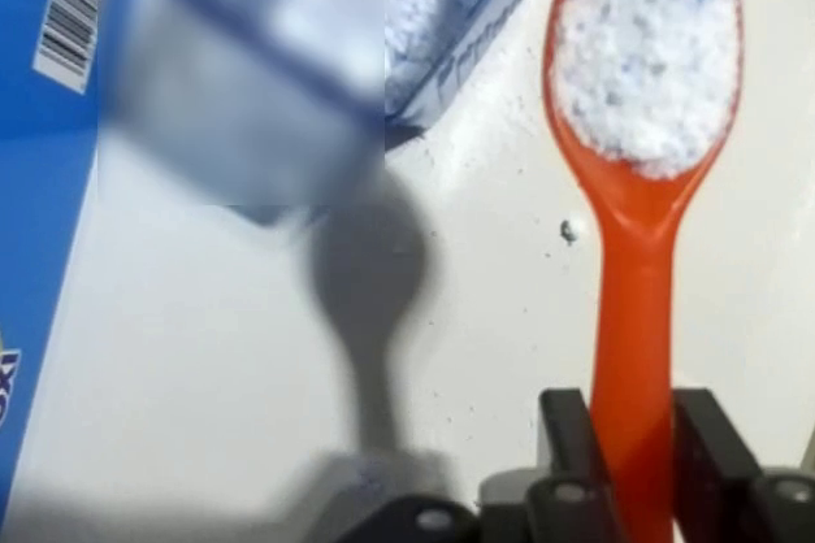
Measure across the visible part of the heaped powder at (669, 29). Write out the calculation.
Actual span ≈ 3.0 cm
Edges: (557, 16), (739, 38)
Span in pixels = √((739 - 557)² + (38 - 16)²) = 183 px
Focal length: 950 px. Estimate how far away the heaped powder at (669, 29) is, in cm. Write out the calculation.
Distance from the camera = focal length · actual span / span in pixels = 950 · 3.0 / 183 = 15.6 cm
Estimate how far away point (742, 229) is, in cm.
25.9
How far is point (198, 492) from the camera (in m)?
0.266
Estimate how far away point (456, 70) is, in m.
0.242
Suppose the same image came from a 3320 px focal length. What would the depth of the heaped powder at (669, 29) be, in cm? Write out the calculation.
Distance from the camera = focal length · actual span / span in pixels = 3320 · 3.0 / 183 = 54.4 cm
